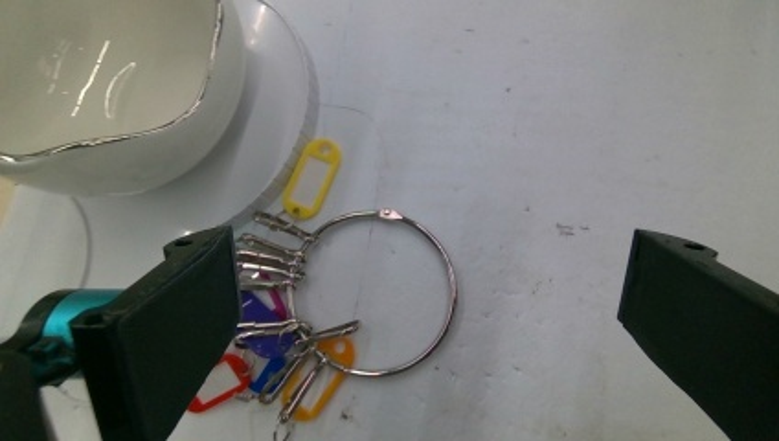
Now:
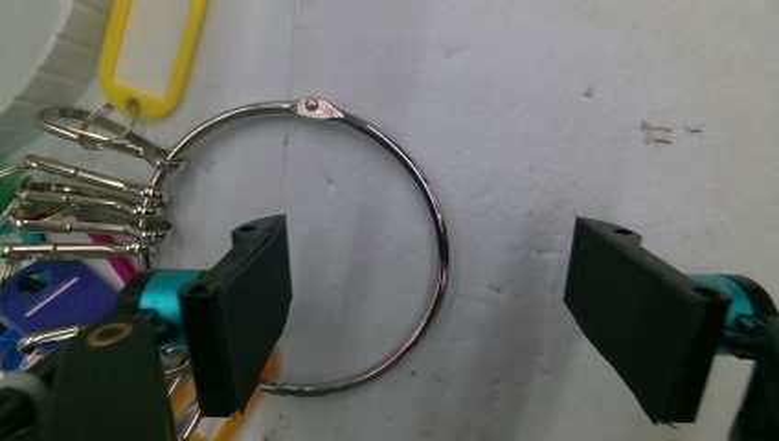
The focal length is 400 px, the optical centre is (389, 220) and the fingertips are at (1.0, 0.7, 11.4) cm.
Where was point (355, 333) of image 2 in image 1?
[403, 341]
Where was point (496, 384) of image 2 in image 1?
[488, 377]
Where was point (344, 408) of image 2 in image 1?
[393, 392]
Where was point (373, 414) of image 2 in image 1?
[412, 396]
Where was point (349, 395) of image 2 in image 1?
[397, 382]
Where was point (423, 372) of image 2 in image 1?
[442, 367]
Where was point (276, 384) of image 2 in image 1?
[353, 372]
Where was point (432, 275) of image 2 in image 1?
[448, 305]
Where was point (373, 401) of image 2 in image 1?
[412, 386]
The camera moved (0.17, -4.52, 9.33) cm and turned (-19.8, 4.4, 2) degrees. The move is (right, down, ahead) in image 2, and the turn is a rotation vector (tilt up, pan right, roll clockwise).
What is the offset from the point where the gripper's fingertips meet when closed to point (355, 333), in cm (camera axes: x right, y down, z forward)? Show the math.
In image 1: (403, 341)
Lens distortion: small
With the camera's turn undone = (403, 341) rotated by (19.8, -4.4, -2) degrees = (374, 199)
Shift in y = 199 - 333 = -134 px
Pixels from centre = 199 - 220 = -21 px
Depth = (focal length · move down - pixels from centre · move ahead) / shift = (400 · (-4.52) - (-21) · 9.33) / (-134) = (-1808 - (-195.93)) / (-134) = -1612.07 / (-134) = 12.0 cm
Right of the camera = (x - centre x) · depth / focal length = (355 - 389) · 12.0 / 400 = -1.0 cm
Down from the camera = (y - centre y) · depth / focal length = (333 - 220) · 12.0 / 400 = 3.4 cm
From the fingertips = (right, down, depth) - fingertips = (-1.0, 3.4, 12.0) - (1.0, 0.7, 11.4) = (-2.0, 2.7, 0.6) cm
Would closing now pinch that exact spot? no
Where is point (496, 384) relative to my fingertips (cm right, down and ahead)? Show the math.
In image 1: (488, 377)
Lens distortion: small
With the camera's turn undone = (488, 377) rotated by (19.8, -4.4, -2) degrees = (453, 227)
Shift in y = 227 - 384 = -157 px
Pixels from centre = 227 - 220 = 7 px
Depth = (focal length · move down - pixels from centre · move ahead) / shift = (400 · (-4.52) - 7 · 9.33) / (-157) = (-1808 - 65.31) / (-157) = -1873.31 / (-157) = 11.9 cm
Right of the camera = (x - centre x) · depth / focal length = (496 - 389) · 11.9 / 400 = 3.2 cm
Down from the camera = (y - centre y) · depth / focal length = (384 - 220) · 11.9 / 400 = 4.9 cm
From the fingertips = (right, down, depth) - fingertips = (3.2, 4.9, 11.9) - (1.0, 0.7, 11.4) = (2.2, 4.2, 0.5) cm
Would closing now pinch that exact spot? no
